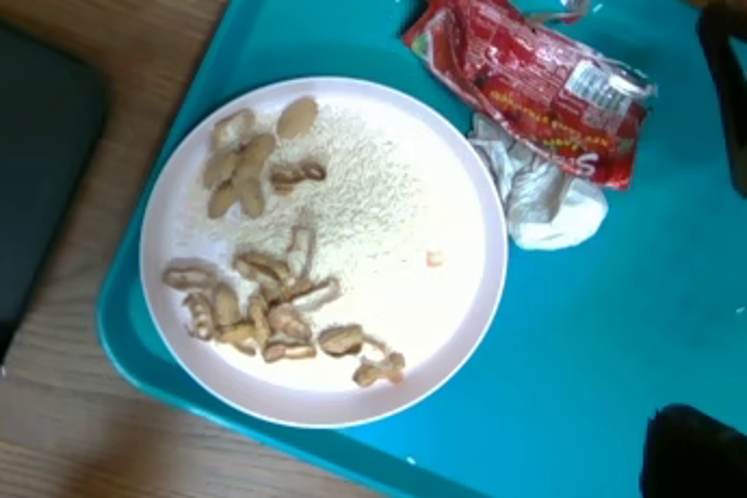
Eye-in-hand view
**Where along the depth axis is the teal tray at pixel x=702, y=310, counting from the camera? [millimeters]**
I'd say 394 millimeters.

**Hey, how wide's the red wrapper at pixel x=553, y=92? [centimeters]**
Best guess: 5.4 centimeters.

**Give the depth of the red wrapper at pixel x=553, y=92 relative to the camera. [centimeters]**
It's about 34.8 centimeters away.

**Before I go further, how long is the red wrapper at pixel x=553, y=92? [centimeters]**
12.2 centimeters, roughly.

